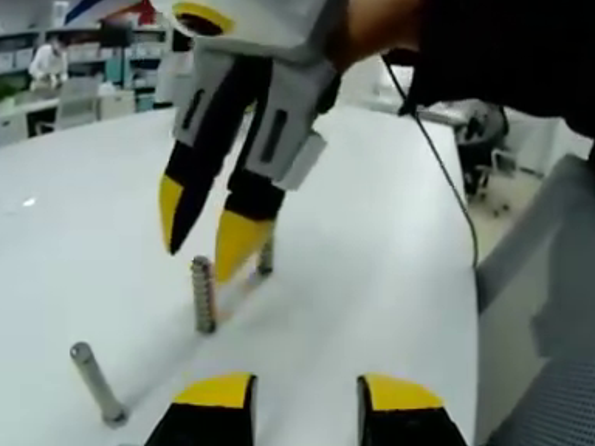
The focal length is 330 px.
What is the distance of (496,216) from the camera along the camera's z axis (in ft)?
8.153

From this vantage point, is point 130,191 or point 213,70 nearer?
point 213,70

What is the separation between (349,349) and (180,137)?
0.177 metres

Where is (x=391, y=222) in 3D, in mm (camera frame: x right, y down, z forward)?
(123, -1, 421)

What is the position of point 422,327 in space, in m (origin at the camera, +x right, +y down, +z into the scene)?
(0.099, 0.084, 0.242)

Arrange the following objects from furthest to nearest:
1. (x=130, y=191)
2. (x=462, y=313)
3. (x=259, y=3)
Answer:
(x=130, y=191) > (x=462, y=313) > (x=259, y=3)

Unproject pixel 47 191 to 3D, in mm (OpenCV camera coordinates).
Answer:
(-416, -52, 428)

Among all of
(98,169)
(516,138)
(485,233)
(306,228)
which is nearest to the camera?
(306,228)

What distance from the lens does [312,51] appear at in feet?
0.436

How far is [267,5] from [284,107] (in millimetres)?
55

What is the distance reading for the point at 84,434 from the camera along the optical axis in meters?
0.126

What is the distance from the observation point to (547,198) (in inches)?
9.75

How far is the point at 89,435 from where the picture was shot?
0.414 feet

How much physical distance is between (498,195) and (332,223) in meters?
3.151

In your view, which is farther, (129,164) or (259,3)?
(129,164)

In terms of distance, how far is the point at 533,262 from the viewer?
0.788ft

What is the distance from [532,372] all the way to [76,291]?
367 mm

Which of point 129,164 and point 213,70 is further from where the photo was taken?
point 129,164

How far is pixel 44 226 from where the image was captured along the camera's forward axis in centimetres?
32.4

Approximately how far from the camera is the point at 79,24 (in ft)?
10.688

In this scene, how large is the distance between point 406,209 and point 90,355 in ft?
1.455

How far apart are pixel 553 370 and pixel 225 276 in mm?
222

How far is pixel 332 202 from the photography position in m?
0.470
